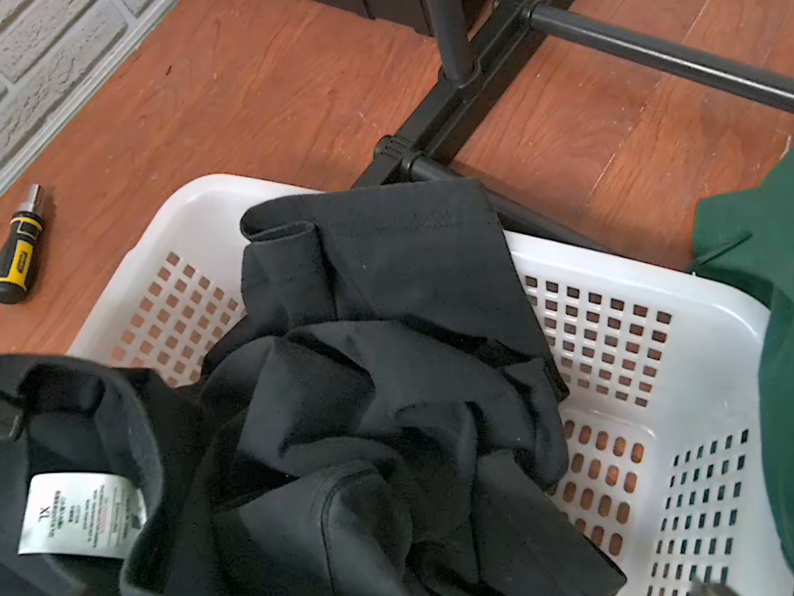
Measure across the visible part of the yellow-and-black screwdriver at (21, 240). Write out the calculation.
Actual span ≈ 11.5 cm
Opposite edges: (7, 303), (35, 184)
Apparent span = sqrt((35 - 7)^2 + (303 - 184)^2) = 122 px
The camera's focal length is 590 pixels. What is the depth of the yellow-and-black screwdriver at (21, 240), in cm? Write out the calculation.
Depth = focal length * actual span / apparent span = 590 * 11.5 / 122 = 55.6 cm
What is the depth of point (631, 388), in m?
0.313
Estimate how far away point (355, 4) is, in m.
0.551
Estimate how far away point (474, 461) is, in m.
0.274
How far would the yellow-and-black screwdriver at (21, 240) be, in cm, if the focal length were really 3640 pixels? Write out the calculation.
Depth = focal length * actual span / apparent span = 3640 * 11.5 / 122 = 343.1 cm
